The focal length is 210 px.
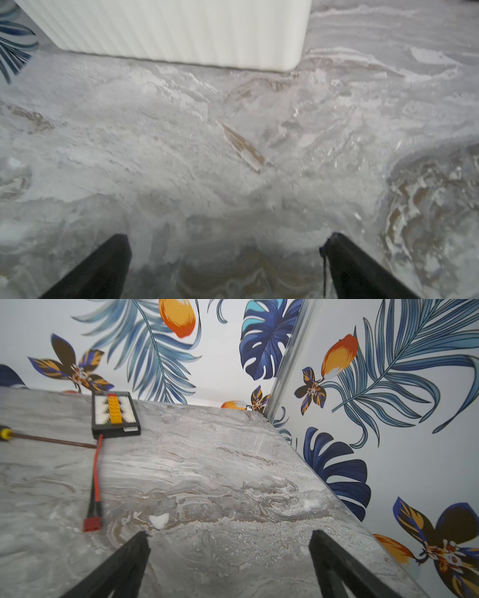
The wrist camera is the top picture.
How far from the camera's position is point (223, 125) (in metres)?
0.181

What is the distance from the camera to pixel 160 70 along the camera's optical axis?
22.4 cm

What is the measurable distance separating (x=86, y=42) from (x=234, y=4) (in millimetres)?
194

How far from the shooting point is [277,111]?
18.2 centimetres

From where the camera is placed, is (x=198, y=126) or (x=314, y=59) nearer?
(x=198, y=126)

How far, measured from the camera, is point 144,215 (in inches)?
5.97

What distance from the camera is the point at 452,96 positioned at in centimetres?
17.1

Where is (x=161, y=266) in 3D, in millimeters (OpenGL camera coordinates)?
(-48, -66, -136)

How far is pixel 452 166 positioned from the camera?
0.480 ft

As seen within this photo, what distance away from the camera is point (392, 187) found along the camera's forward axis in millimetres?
144

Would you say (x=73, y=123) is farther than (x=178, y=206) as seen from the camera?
Yes

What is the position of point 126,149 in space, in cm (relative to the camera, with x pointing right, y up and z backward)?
(-9.8, 0.0, -18.0)

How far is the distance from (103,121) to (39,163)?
6.1 centimetres

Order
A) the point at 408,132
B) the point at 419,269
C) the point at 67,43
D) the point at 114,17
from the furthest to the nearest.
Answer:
the point at 67,43, the point at 114,17, the point at 408,132, the point at 419,269

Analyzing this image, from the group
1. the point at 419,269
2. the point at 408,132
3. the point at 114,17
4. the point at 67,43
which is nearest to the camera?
the point at 419,269

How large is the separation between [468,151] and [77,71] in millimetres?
372

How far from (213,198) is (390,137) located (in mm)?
135

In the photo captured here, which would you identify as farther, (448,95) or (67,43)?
(67,43)

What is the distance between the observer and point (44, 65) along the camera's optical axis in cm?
25.6

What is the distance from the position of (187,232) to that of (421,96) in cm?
20.3

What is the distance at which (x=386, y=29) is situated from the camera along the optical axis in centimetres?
21.7

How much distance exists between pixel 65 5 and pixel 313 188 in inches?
10.76

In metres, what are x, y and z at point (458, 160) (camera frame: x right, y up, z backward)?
(0.142, -0.006, -0.147)
